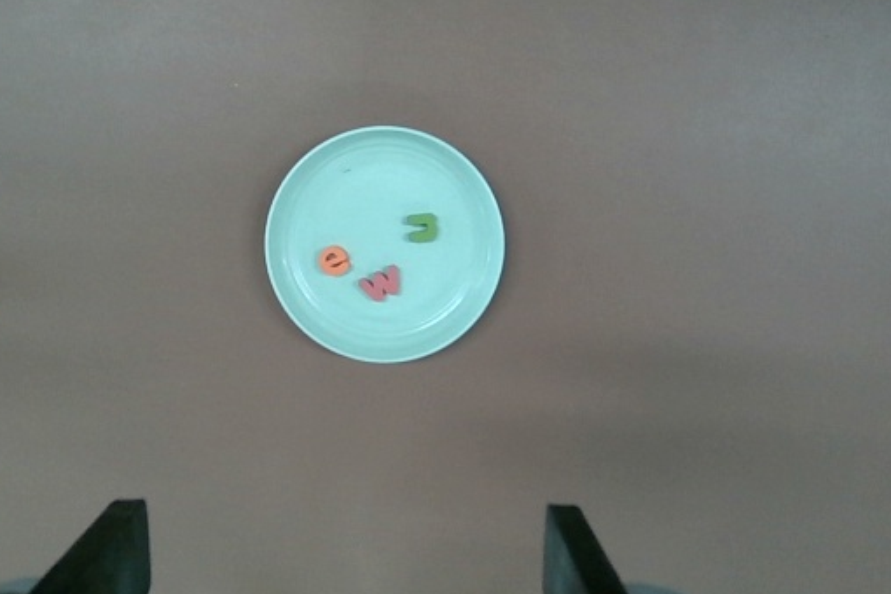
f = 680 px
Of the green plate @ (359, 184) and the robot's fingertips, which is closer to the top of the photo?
The green plate @ (359, 184).
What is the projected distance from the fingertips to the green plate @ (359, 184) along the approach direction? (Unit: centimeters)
About 42.2 cm.
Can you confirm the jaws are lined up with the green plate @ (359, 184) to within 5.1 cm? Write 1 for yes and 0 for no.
0
